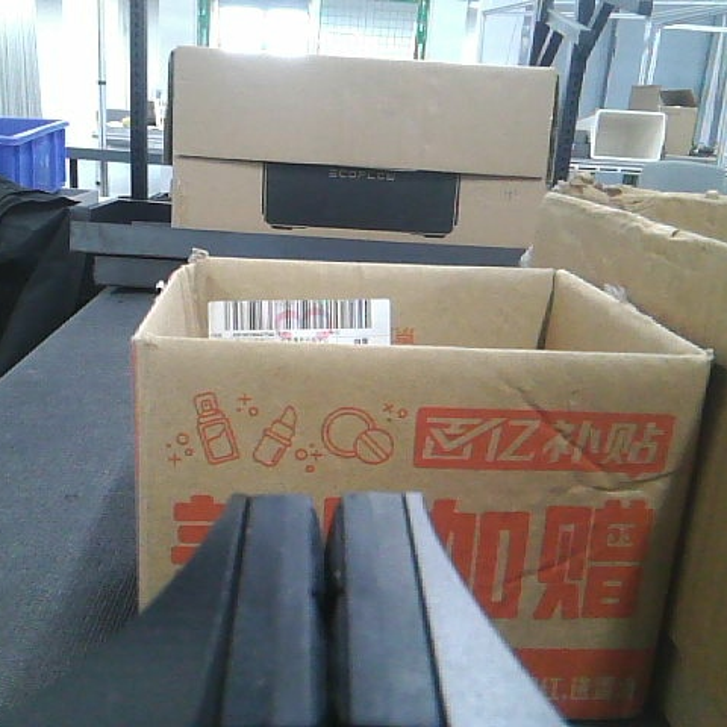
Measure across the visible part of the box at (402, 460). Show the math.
Physical size ≈ 20.2 cm
Edges: (137, 408), (679, 516)
Apparent size = √((679 − 137)² + (516 − 408)²) = 553 px
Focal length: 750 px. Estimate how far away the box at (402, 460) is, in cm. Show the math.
Depth = focal length × physical size / apparent size = 750 × 20.2 / 553 = 27.4 cm
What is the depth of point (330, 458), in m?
0.265
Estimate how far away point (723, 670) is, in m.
0.264
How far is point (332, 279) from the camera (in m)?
0.405
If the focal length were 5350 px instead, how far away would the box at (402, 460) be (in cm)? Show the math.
Depth = focal length × physical size / apparent size = 5350 × 20.2 / 553 = 195.4 cm
